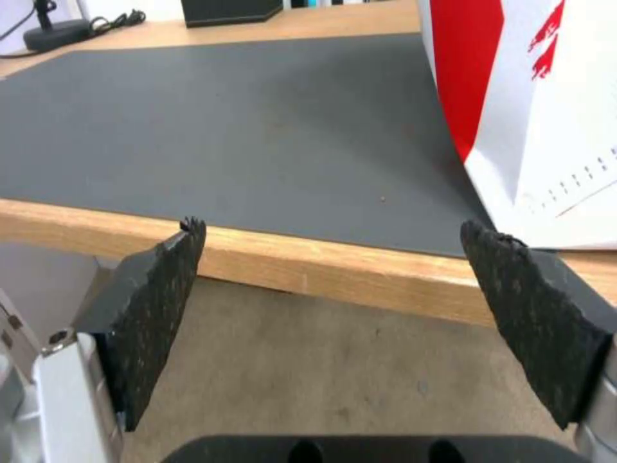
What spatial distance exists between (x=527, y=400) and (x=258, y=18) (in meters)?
1.058

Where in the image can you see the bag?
(546, 97)

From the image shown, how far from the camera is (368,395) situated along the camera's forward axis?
3.143 feet

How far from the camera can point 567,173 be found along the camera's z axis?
16.8 cm

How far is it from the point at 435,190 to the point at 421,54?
25.1 centimetres

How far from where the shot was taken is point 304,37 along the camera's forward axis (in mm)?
548

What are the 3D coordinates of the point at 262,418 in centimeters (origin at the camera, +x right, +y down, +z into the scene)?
(-14.4, 43.3, 95.7)

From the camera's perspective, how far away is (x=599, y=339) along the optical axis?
7.2 cm

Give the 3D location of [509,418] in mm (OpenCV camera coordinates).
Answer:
(566, 399, 870)

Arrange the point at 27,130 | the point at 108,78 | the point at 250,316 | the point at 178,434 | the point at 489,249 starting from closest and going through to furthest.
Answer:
the point at 489,249, the point at 27,130, the point at 108,78, the point at 178,434, the point at 250,316

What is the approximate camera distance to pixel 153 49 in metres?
0.614

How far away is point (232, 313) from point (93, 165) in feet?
3.177

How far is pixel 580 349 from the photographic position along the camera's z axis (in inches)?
2.96

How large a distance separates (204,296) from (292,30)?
954 mm

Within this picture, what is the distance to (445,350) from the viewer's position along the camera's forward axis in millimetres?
1024

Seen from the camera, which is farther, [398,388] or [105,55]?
[398,388]

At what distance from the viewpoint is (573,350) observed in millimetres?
77

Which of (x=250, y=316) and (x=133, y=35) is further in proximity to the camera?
(x=250, y=316)
